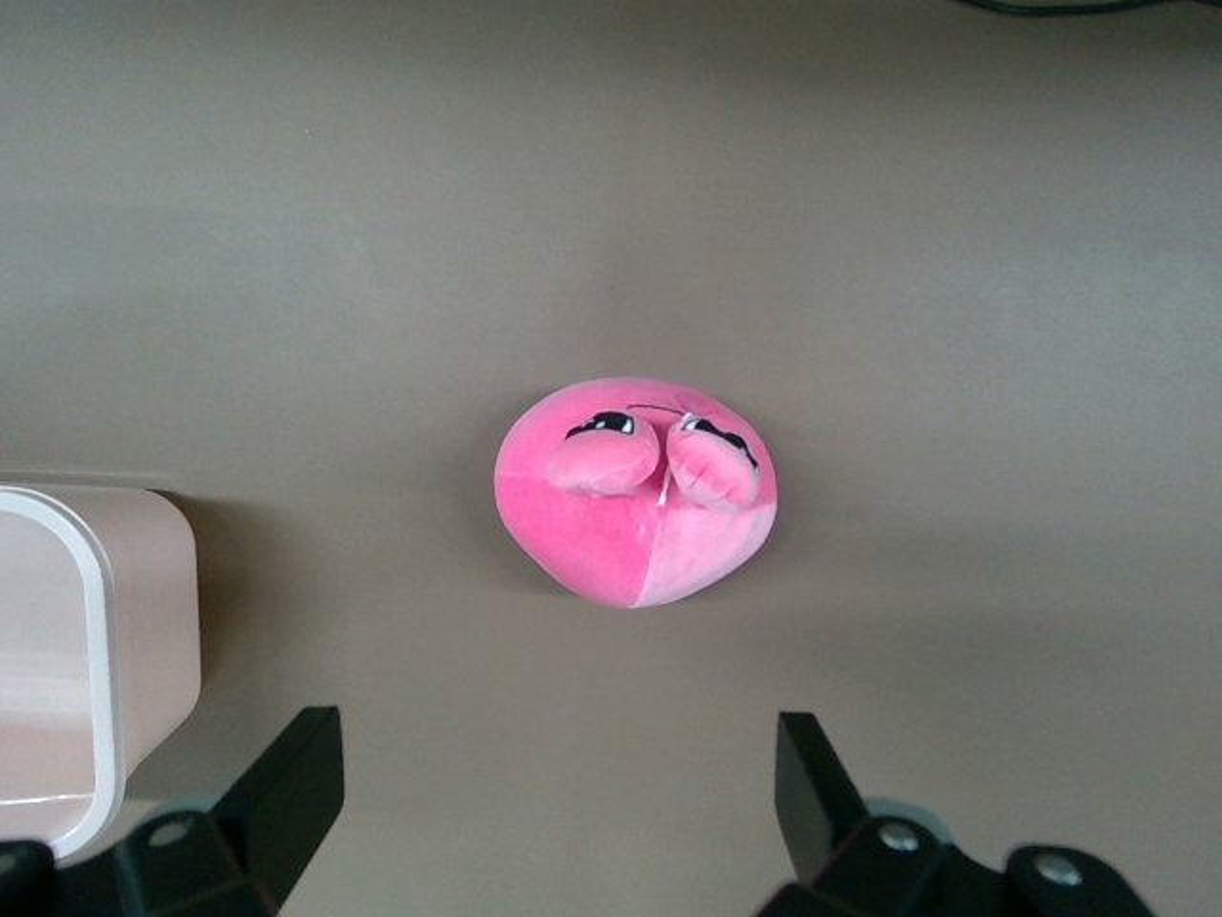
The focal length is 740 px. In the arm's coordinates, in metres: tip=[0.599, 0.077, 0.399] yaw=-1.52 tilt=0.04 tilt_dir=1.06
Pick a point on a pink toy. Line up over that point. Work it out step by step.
Pink toy: at (634, 507)
Where the gripper would land: (608, 525)
Offset right in the picture ≈ 0.015 m
Offset up in the picture ≈ 0.011 m
Picture right, in the arm's axes = (cos(yaw), sin(yaw)) = (cos(-1.52), sin(-1.52)) = (0.051, -0.999)
Picture up, in the arm's axes = (-sin(yaw), cos(yaw)) = (0.999, 0.051)
Move = offset right · picture right + offset up · picture up = 0.015 · (0.051, -0.999) + 0.011 · (0.999, 0.051) = (0.012, -0.014) m
New position = tip + move = (0.599, 0.077) + (0.012, -0.014) = (0.611, 0.063) m
Length of the move = √(0.012² + (-0.014)²) = 0.018 m
Already lined up (within 0.02 m)? 0.018 < 0.02, so yes
